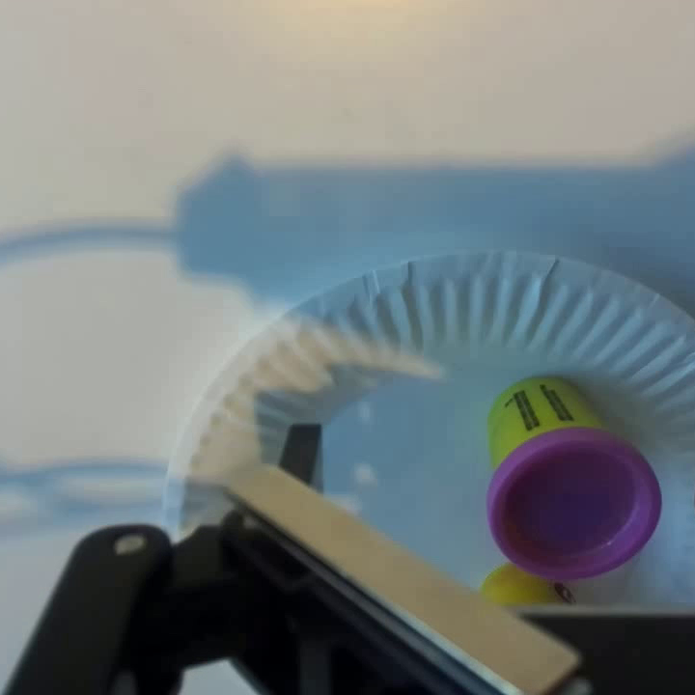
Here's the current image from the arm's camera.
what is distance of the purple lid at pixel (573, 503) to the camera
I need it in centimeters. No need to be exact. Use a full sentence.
The distance between the lens and the purple lid at pixel (573, 503) is 21 centimeters.
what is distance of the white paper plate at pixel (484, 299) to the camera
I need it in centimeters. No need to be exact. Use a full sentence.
The distance between the lens and the white paper plate at pixel (484, 299) is 23 centimeters.
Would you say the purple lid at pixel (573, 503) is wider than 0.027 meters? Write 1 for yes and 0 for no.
1
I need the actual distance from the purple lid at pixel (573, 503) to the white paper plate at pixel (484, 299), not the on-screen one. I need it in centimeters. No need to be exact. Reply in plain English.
Straight-line distance, the purple lid at pixel (573, 503) to the white paper plate at pixel (484, 299): 7 centimeters.
